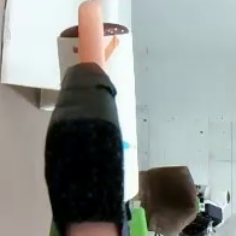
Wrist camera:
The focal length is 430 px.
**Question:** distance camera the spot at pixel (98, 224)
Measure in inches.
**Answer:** 4.0 inches.

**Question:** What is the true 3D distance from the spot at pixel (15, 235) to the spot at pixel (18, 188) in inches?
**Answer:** 1.8 inches.

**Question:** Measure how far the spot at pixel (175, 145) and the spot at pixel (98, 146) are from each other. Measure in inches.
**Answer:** 157.0 inches.

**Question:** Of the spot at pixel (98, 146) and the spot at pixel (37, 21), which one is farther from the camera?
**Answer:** The spot at pixel (37, 21).

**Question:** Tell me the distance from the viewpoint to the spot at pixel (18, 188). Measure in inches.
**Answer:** 15.9 inches.

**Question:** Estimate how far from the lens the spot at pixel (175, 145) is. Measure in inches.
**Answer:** 159.0 inches.

